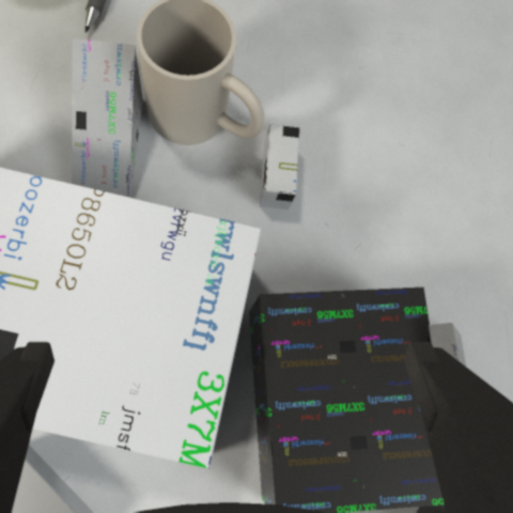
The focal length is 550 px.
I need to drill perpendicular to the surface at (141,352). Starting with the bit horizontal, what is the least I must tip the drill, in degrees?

90

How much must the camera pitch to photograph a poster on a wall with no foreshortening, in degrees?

73

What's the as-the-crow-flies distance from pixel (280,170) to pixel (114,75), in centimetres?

13.7

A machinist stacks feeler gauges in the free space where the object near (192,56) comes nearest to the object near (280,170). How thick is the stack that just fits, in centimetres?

0.8

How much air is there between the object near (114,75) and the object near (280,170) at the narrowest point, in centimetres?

10.1

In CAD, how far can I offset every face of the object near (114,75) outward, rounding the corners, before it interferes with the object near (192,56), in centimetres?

0.4

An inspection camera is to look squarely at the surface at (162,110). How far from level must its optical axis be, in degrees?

0

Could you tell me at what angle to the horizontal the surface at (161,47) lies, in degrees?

90

